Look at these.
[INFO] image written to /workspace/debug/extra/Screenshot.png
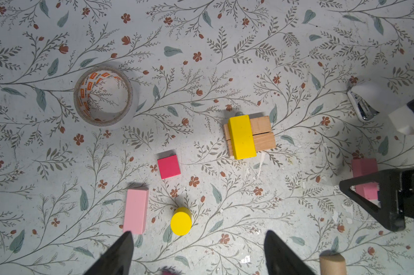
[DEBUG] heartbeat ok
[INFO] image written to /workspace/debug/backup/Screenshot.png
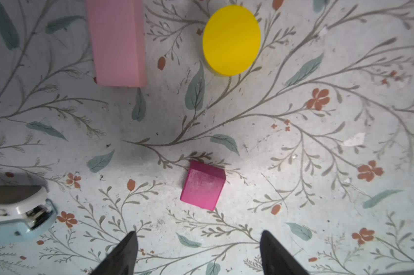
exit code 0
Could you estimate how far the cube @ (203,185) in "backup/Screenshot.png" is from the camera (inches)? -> From the look of it, the cube @ (203,185) in "backup/Screenshot.png" is 5.1 inches from the camera.
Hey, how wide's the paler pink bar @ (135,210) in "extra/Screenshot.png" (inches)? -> Side to side, the width of the paler pink bar @ (135,210) in "extra/Screenshot.png" is about 1.3 inches.
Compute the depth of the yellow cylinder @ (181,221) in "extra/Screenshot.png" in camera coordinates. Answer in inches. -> In camera coordinates, the yellow cylinder @ (181,221) in "extra/Screenshot.png" has a depth of 9.2 inches.
